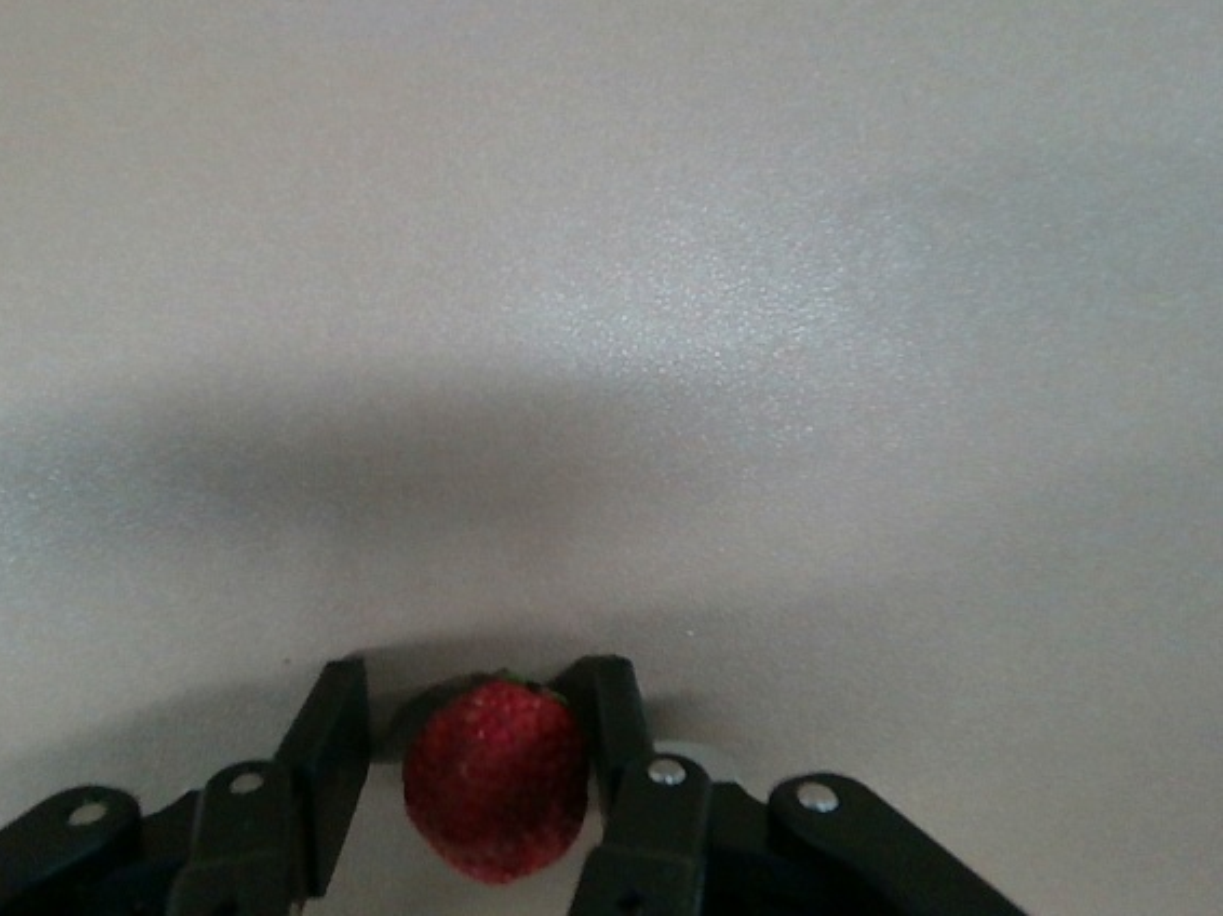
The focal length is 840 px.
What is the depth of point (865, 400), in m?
0.152
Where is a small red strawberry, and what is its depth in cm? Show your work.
Position in the image: (495, 770)
Edge pixels: (449, 703), (555, 861)
Span in the image = √((555 − 449)² + (861 − 703)²) = 190 px
Actual span ≈ 3.1 cm
Depth = focal length × actual span / span in the image = 840 × 3.1 / 190 = 13.7 cm
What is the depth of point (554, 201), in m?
0.152
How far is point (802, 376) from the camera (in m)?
0.152
